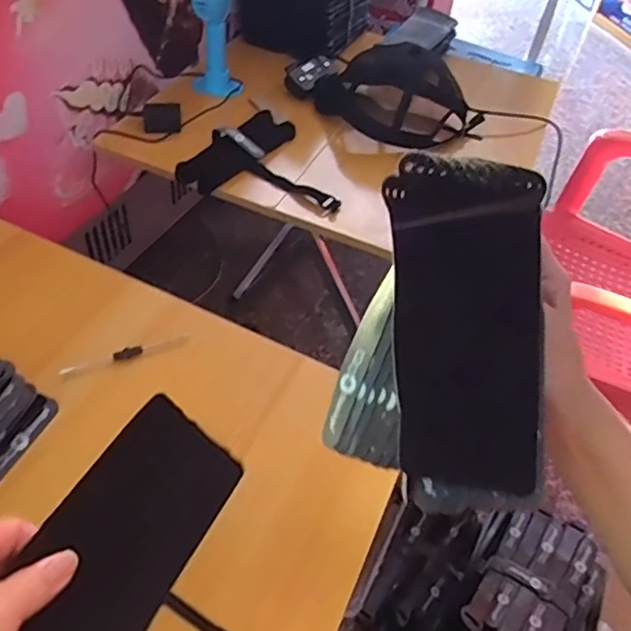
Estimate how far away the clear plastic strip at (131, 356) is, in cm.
55.3
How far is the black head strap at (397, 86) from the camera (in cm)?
94.6
